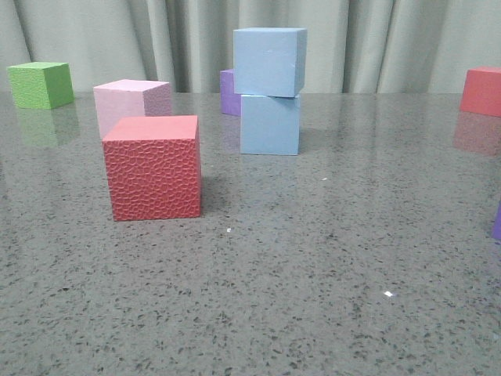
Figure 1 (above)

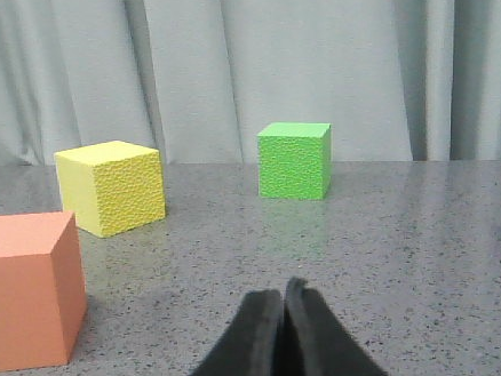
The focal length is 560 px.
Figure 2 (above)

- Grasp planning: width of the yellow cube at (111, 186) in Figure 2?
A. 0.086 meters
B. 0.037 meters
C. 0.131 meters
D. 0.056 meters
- A. 0.086 meters
